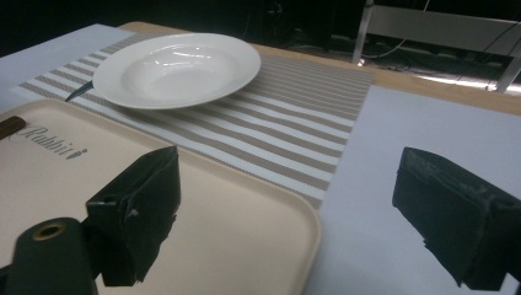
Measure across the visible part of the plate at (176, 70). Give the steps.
Physical span ≈ 20.8 cm
Edges: (93, 77), (260, 64)
Span in pixels = √((260 - 93)² + (77 - 64)²) = 168 px
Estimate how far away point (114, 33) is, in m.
0.533
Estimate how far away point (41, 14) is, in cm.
67.5
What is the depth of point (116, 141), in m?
0.286
